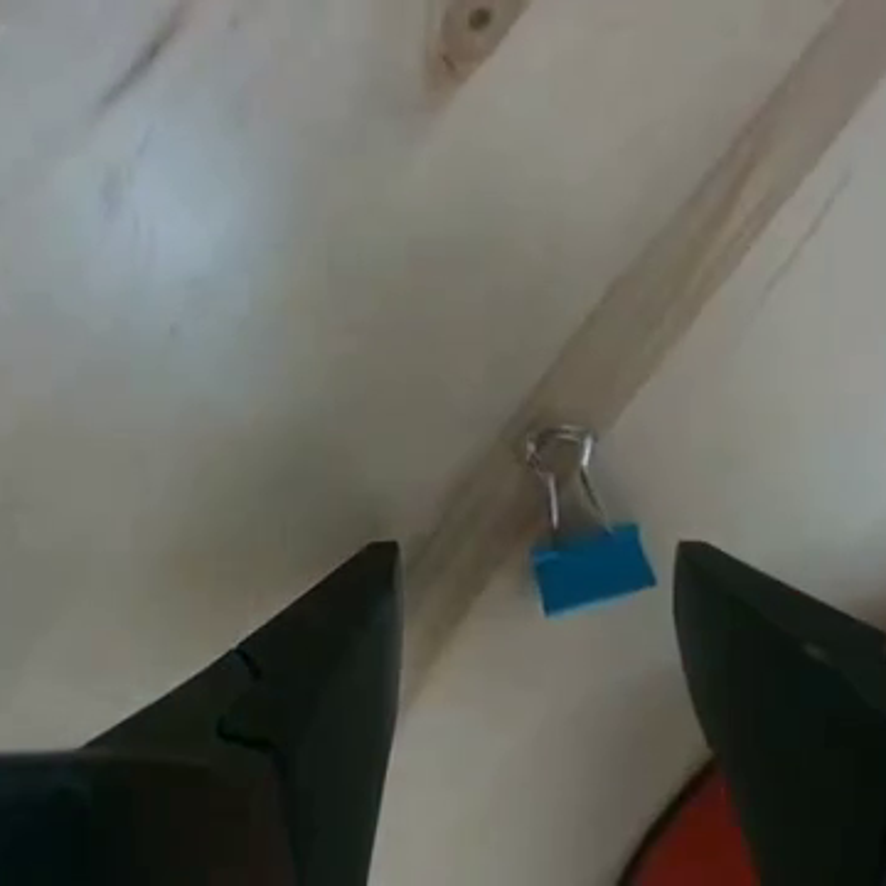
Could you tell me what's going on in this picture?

A blue binder clip with silver wire handles lies on a pale wooden surface between two dark gripper fingers, with part of a red object with a dark rim at the lower right.

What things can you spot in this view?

Binder clip, wooden surface, gripper fingers, red dark-rimmed object

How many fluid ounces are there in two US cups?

There are 16 US fluid ounces in two US cups.

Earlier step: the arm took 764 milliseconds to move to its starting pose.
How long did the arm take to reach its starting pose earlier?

It took 764 milliseconds.

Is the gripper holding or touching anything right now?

No, the gripper's fingers are open and don't appear to be holding anything.

